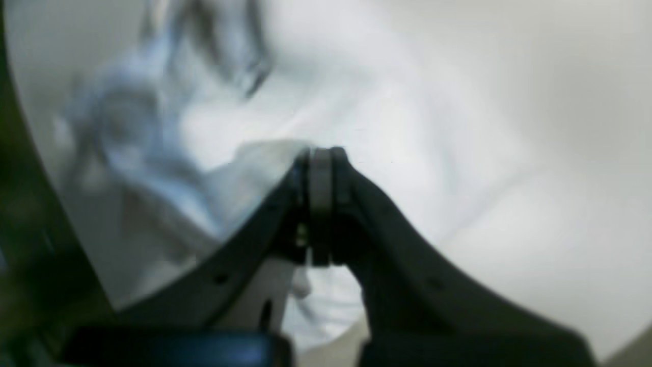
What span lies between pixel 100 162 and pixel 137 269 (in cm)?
9.0

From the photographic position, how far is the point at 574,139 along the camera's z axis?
0.667 feet

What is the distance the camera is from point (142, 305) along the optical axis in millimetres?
52

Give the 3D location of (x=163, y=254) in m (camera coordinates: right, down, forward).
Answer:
(-0.132, 0.057, 0.225)

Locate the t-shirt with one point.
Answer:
[214,153]

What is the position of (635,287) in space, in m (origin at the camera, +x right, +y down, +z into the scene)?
(0.242, 0.082, 0.214)

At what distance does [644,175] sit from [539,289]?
11.3 centimetres

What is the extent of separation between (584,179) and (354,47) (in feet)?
0.65

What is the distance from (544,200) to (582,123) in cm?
6.1

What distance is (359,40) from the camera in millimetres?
202

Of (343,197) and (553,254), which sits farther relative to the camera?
(553,254)

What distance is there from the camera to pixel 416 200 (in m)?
0.21

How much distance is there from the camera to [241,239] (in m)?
0.07

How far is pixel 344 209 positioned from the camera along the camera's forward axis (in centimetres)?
8.9

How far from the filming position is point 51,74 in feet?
0.71

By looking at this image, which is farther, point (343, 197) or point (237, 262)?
point (343, 197)

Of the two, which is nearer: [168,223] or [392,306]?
[392,306]

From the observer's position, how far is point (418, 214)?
8.30 inches
